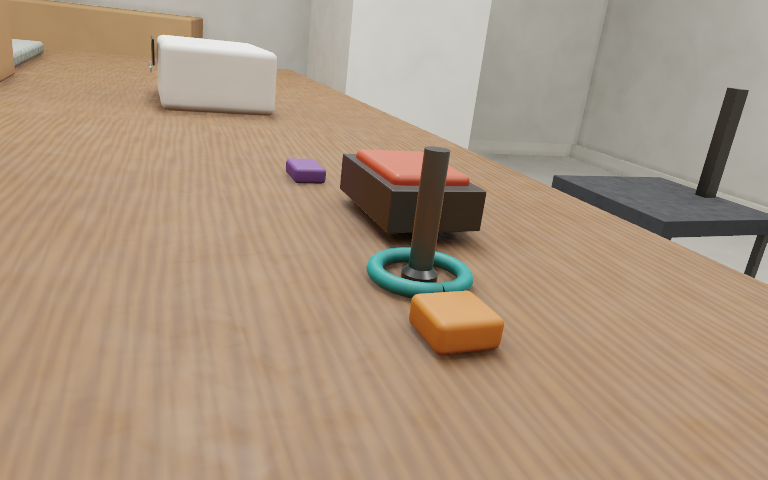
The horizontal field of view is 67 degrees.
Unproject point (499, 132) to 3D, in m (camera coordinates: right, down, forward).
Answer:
(1.118, -1.041, 5.636)

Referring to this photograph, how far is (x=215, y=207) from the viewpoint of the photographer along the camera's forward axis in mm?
714

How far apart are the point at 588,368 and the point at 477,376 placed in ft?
0.31

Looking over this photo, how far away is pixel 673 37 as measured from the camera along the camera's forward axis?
4.89 m

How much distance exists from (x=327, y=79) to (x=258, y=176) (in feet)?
10.92

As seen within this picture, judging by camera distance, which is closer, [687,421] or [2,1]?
[687,421]

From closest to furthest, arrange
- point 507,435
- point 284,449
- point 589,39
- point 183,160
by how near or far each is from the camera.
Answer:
point 284,449 → point 507,435 → point 183,160 → point 589,39

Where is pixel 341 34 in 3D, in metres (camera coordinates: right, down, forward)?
(-0.272, -1.317, 3.731)

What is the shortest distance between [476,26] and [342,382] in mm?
3824

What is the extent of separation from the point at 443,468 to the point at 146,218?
0.47 meters

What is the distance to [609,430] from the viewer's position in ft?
1.23

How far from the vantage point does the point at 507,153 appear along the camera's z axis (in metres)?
5.75

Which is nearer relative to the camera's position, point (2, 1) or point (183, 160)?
point (183, 160)

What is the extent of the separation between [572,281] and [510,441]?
29.8 centimetres

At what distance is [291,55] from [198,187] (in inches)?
164.15

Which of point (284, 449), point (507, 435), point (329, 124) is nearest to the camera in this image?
point (284, 449)

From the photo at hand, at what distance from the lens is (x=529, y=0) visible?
5260 mm

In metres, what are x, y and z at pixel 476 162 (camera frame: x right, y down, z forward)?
(0.185, -0.155, 1.165)

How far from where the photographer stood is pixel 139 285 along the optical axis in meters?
0.49

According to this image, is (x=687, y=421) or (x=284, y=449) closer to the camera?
(x=284, y=449)

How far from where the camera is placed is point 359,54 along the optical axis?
363.3 centimetres

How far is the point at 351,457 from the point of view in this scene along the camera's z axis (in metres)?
0.33

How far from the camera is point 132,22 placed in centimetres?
320.3
